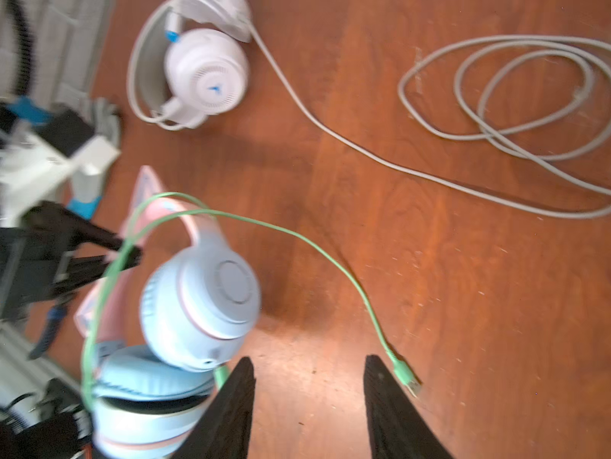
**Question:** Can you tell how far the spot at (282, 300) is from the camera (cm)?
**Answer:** 32.0

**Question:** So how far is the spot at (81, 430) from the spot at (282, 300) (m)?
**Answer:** 0.395

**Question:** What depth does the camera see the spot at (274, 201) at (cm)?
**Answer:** 33.7

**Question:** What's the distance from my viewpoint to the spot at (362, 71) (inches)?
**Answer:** 12.2

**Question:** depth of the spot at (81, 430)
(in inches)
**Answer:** 16.2

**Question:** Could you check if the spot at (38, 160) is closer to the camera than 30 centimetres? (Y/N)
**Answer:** Y

